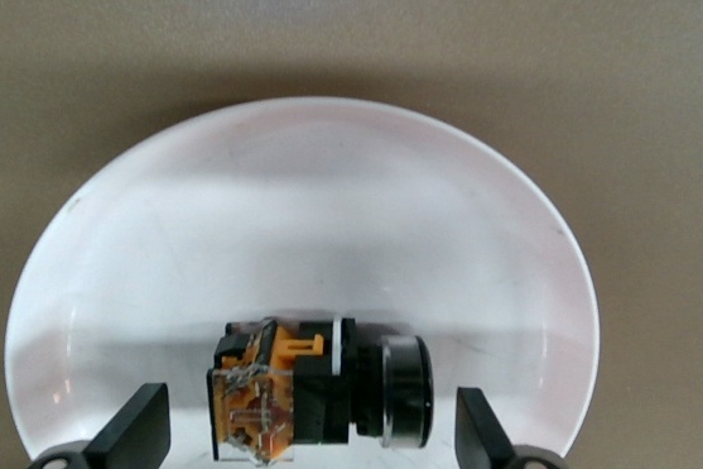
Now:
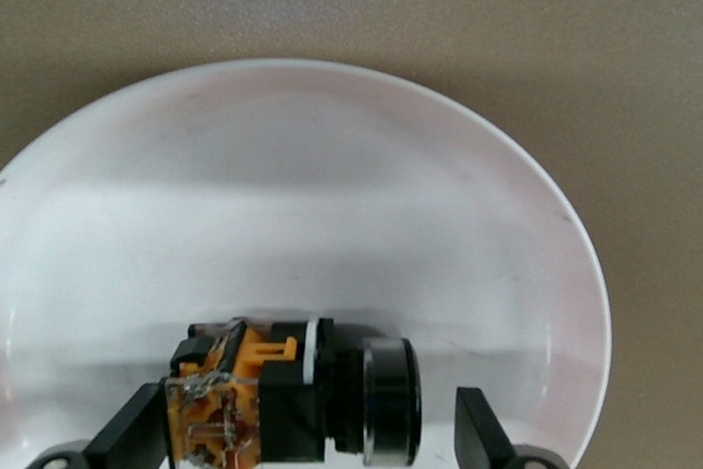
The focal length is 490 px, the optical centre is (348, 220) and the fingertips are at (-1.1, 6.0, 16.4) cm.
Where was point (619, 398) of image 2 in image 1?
[607, 391]
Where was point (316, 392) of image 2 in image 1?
[342, 382]
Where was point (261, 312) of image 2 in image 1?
[290, 313]
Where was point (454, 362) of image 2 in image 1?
[461, 357]
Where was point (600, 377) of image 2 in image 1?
[589, 372]
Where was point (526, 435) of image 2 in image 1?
[525, 425]
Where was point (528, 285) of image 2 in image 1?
[526, 289]
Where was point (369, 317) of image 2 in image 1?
[386, 317]
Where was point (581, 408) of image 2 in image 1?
[573, 400]
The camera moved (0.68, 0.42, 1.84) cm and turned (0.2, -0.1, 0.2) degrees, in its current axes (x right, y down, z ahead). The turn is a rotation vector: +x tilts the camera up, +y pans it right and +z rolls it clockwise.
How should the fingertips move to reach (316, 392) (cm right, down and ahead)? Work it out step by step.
Same point in image 1: (342, 382)
Lens distortion: small
Without the rotation = (342, 382) rotated by (-0.2, 0.1, -0.2) degrees = (343, 384)
Parallax in x = 343 - 316 = 27 px
Pixels from centre = 343 - 348 = -5 px
Depth = (focal length * move right - pixels from centre * move ahead) / parallax = (490 * 0.68 - (-5) * 1.84) / 27 = (333.2 - (-9.2)) / 27 = 342.4 / 27 = 12.7 cm
Right of the camera = (x - centre x) * depth / focal length = (316 - 348) * 12.7 / 490 = -0.8 cm
Down from the camera = (y - centre y) * depth / focal length = (392 - 220) * 12.7 / 490 = 4.5 cm
Offset = (right, down, depth) - fingertips = (-0.8, 4.5, 12.7) - (-1.1, 6.0, 16.4) = (0.3, -1.5, -3.7) cm
Would closing now pinch that exact spot? no
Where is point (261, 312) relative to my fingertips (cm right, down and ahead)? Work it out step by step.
Same point in image 1: (290, 313)
Lens distortion: small
Without the rotation = (290, 313) rotated by (-0.2, 0.1, -0.2) degrees = (291, 315)
Parallax in x = 291 - 261 = 30 px
Pixels from centre = 291 - 348 = -57 px
Depth = (focal length * move right - pixels from centre * move ahead) / parallax = (490 * 0.68 - (-57) * 1.84) / 30 = (333.2 - (-104.88)) / 30 = 438.08 / 30 = 14.6 cm
Right of the camera = (x - centre x) * depth / focal length = (261 - 348) * 14.6 / 490 = -2.6 cm
Down from the camera = (y - centre y) * depth / focal length = (312 - 220) * 14.6 / 490 = 2.7 cm
Offset = (right, down, depth) - fingertips = (-2.6, 2.7, 14.6) - (-1.1, 6.0, 16.4) = (-1.5, -3.3, -1.8) cm
Would closing now pinch that exact spot? no
